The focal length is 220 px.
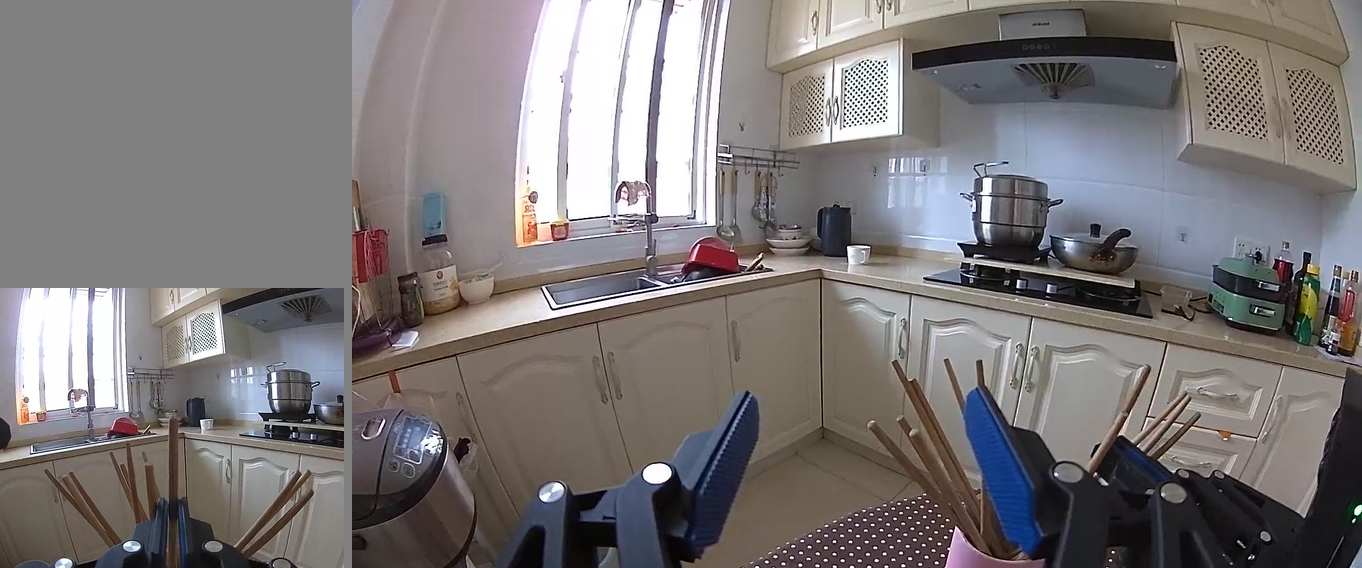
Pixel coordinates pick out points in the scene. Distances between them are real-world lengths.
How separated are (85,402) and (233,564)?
1.94m

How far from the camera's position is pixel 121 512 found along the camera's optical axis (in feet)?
4.42

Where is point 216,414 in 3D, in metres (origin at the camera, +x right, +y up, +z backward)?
(0.436, 0.136, -2.120)

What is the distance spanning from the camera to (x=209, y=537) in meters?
0.09

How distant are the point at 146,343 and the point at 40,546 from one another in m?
2.01

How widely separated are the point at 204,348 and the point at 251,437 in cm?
86.5

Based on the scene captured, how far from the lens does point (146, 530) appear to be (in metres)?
0.09

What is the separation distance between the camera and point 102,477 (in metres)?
1.27

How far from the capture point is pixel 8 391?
1369 mm

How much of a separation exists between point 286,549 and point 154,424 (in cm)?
167.2

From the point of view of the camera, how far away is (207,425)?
65.52 inches

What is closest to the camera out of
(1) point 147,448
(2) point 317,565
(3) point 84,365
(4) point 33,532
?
(2) point 317,565

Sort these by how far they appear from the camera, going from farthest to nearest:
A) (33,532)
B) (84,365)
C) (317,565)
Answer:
(84,365) → (33,532) → (317,565)

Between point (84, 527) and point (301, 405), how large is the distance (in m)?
1.51

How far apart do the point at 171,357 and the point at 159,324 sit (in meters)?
0.41

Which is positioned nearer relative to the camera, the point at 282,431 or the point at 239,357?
the point at 282,431

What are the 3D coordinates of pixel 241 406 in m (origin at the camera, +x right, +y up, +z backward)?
(0.612, 0.197, -1.881)

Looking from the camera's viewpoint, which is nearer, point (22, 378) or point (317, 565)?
point (317, 565)

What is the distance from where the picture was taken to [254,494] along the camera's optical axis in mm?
1168

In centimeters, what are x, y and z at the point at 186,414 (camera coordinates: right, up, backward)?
(15.7, 14.2, -234.6)

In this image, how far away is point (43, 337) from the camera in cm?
161.1

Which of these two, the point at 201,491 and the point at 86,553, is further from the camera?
the point at 201,491

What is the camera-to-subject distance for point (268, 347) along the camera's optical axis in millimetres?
1585
